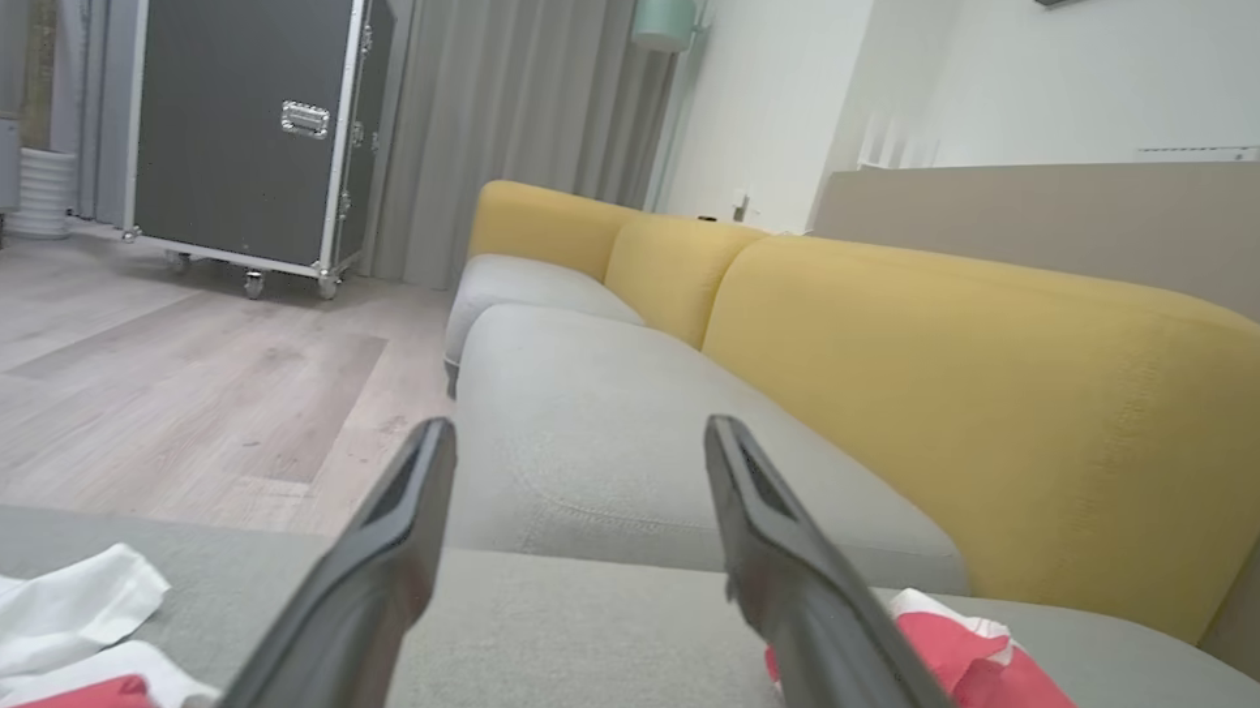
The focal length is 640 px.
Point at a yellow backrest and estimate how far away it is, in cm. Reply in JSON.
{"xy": [1071, 406], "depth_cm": 70.7}
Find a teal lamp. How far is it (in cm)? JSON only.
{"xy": [671, 28], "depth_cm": 294.1}
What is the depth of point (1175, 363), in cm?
65.1
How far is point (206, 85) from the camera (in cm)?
216.7
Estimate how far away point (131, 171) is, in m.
2.196
